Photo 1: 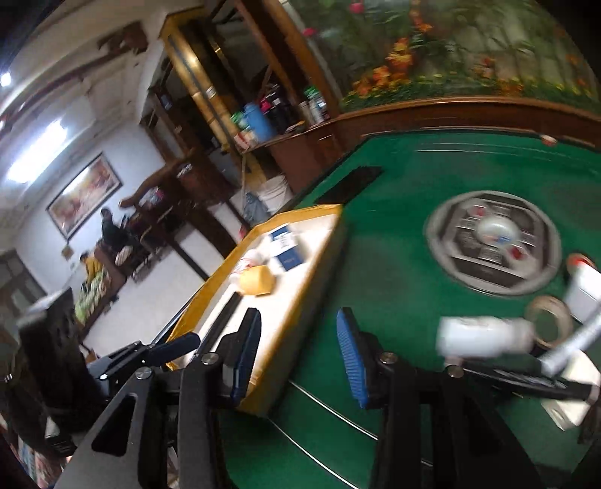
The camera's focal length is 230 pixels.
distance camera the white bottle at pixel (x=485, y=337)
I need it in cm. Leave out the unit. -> 12
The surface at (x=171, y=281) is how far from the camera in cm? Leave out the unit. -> 244
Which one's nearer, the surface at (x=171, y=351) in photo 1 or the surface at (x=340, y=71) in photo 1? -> surface at (x=171, y=351) in photo 1
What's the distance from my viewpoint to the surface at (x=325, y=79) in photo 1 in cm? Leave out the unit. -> 117
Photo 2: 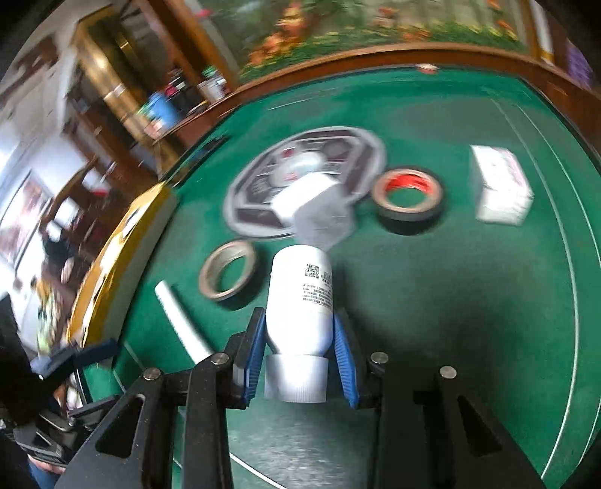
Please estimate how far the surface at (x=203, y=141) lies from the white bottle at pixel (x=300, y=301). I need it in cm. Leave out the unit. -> 60
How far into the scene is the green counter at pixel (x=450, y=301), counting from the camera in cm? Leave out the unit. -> 11
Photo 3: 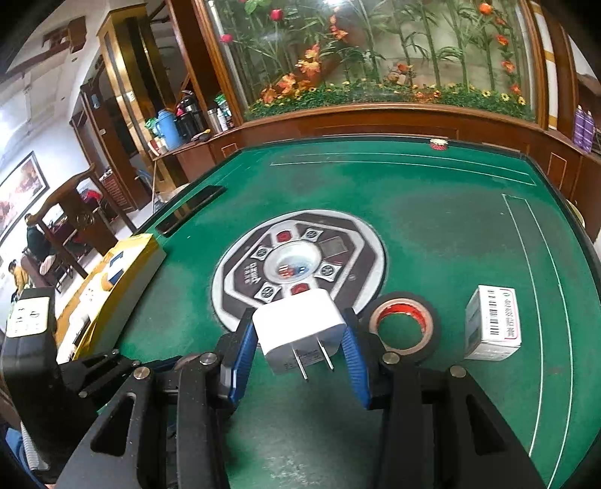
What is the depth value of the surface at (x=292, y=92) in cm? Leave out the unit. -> 107
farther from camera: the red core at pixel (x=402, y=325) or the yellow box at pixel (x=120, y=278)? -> yellow box
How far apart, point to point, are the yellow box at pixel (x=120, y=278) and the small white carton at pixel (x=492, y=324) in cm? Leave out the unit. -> 38
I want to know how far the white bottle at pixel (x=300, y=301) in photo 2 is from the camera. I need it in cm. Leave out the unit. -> 11
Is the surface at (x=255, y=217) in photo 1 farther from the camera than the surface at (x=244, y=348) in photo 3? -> yes
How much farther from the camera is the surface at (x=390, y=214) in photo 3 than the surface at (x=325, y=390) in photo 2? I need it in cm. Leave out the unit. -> 17
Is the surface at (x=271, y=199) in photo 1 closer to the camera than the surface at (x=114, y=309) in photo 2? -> no
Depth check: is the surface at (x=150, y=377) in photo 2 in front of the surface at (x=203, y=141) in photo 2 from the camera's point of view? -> yes
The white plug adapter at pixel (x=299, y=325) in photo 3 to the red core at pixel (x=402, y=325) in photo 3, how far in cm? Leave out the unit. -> 10
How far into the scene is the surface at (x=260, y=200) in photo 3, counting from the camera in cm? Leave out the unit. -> 37
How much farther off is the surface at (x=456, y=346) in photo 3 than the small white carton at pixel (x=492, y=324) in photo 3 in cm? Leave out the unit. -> 3
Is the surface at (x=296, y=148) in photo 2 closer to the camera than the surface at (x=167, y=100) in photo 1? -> yes
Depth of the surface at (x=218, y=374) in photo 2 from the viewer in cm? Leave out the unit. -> 7
